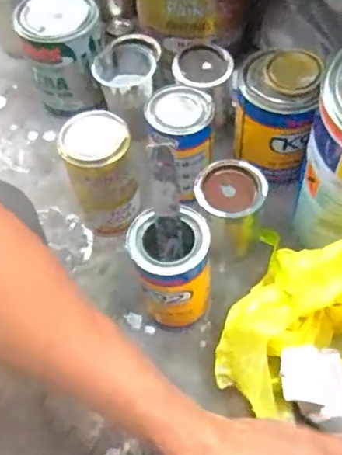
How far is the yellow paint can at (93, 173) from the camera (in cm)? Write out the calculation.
Endpoints: (84, 111), (124, 233)
Actual size ≈ 14.4 cm
Size in the image = √((124 - 84)² + (233 - 111)²) = 128 px
Focal length ≈ 520 px
Distance from the camera = focal length · actual size / size in the image = 520 · 14.4 / 128 = 58.5 cm
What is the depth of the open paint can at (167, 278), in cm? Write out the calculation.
Endpoints: (180, 207), (180, 328)
Actual size ≈ 12.1 cm
Size in the image = 328 - 207 = 121 px
Distance from the camera = focal length · actual size / size in the image = 520 · 12.1 / 121 = 52.0 cm
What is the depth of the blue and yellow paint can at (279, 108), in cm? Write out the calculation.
Endpoints: (292, 49), (270, 182)
Actual size ≈ 16.2 cm
Size in the image = √((292 - 270)² + (182 - 49)²) = 135 px
Distance from the camera = focal length · actual size / size in the image = 520 · 16.2 / 135 = 62.4 cm
